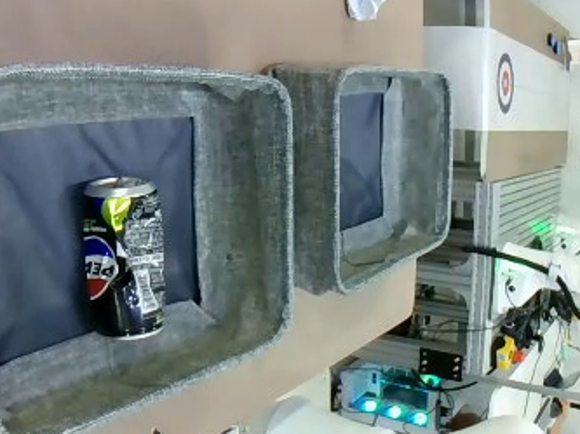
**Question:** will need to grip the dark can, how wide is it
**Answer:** 5.8 centimetres

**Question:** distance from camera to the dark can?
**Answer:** 42.4 centimetres

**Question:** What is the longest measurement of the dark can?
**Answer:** 11.4 centimetres

